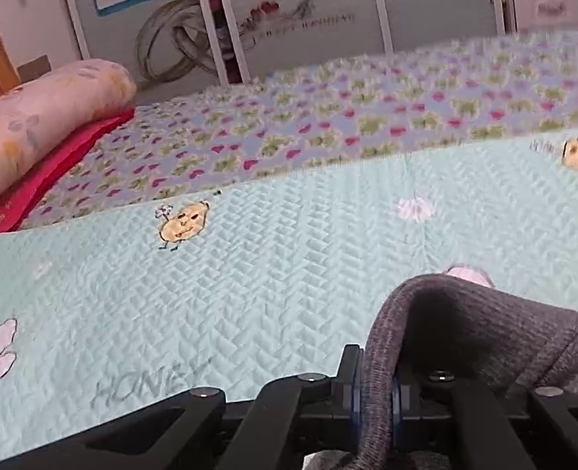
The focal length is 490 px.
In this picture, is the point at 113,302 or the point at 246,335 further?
the point at 113,302

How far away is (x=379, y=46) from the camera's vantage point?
82.17 inches

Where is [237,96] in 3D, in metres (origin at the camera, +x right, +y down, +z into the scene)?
(-0.143, -0.362, 1.257)

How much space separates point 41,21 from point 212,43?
0.858 meters

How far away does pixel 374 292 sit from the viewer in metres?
0.466

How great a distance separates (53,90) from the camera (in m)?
1.190

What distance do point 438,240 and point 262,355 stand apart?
224 mm

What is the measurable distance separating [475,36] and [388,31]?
0.407 meters

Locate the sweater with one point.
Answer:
(520,343)

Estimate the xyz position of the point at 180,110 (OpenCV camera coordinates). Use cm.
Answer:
(-30.2, -33.4, 129.1)

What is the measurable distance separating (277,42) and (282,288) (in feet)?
6.160

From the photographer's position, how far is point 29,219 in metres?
0.931

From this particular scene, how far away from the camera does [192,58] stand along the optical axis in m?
2.227

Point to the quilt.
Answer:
[263,264]

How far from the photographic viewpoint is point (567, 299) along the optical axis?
1.238 ft

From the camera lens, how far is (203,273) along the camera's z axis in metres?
0.574

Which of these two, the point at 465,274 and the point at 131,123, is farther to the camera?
the point at 131,123

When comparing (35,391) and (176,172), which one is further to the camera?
(176,172)

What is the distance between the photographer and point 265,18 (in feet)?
6.843
